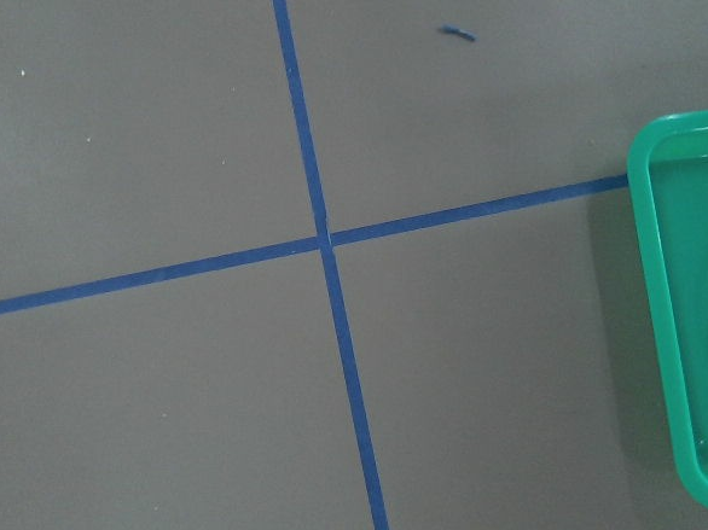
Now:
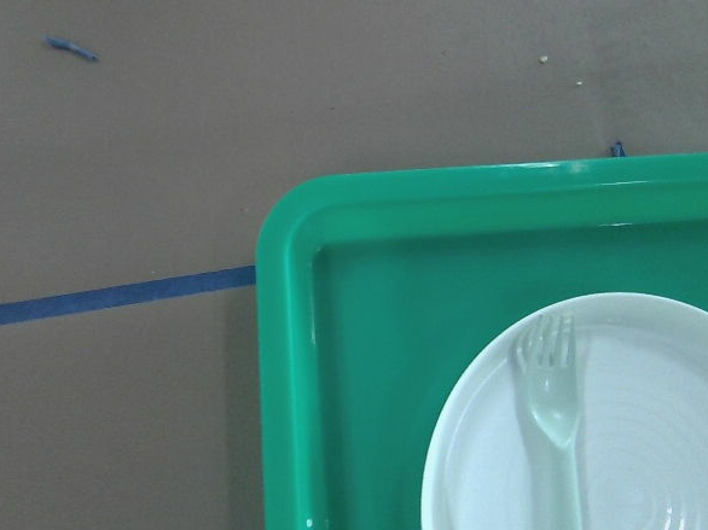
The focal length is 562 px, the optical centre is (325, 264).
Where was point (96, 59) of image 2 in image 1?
[475, 40]
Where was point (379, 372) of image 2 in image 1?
[696, 245]
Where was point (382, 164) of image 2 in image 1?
[683, 105]
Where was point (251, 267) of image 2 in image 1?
[605, 180]
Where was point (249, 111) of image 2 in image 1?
[587, 72]
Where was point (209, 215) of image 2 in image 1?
[568, 146]
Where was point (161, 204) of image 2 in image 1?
[535, 140]
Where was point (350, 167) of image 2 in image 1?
[661, 108]
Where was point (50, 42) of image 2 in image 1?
[444, 28]
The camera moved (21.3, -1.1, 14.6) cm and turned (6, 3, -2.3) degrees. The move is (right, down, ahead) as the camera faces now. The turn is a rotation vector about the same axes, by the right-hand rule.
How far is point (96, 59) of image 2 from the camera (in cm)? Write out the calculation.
In image 1: (475, 40)
Lens distortion: small
Corrected for the turn = (475, 40) rotated by (-6, -3, 2.3) degrees = (447, 113)
Parallax in x = 447 - 96 = 351 px
Pixels from centre = 447 - 325 = 122 px
Depth = (focal length × move right - pixels from centre × move ahead) / parallax = (562 × 21.3 - 122 × 14.6) / 351 = (11970.6 - 1781.2) / 351 = 10189.4 / 351 = 29.0 cm
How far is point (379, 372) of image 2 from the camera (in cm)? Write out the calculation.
In image 1: (696, 245)
Lens distortion: small
Corrected for the turn = (696, 245) rotated by (-6, -3, 2.3) degrees = (656, 318)
Parallax in x = 656 - 379 = 277 px
Pixels from centre = 656 - 325 = 331 px
Depth = (focal length × move right - pixels from centre × move ahead) / parallax = (562 × 21.3 - 331 × 14.6) / 277 = (11970.6 - 4832.6) / 277 = 7138 / 277 = 25.8 cm
